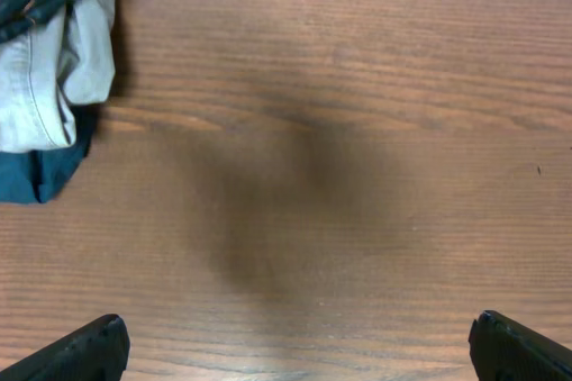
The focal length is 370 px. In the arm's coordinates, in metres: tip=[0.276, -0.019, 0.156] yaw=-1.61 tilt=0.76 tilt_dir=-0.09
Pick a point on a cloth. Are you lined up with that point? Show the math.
Cloth: pixel (14, 83)
Where the gripper would land if lowered straight down: (286, 321)
Offset right in the image ≈ -0.174 m
Offset up in the image ≈ 0.139 m
Image right, in the arm's axes = (cos(yaw), sin(yaw)) = (cos(-1.61), sin(-1.61)) = (-0.039, -0.999)
Image up, in the arm's axes = (-sin(yaw), cos(yaw)) = (0.999, -0.039)
Move = offset right × image right + offset up × image up = -0.174 × (-0.039, -0.999) + 0.139 × (0.999, -0.039) = (0.146, 0.168) m
Target = tip + move = (0.276, -0.019) + (0.146, 0.168) = (0.422, 0.149) m
Distance to move = √(0.146² + 0.168²) = 0.223 m
Lined up (within 0.02 m)? 0.223 ≥ 0.02, so no
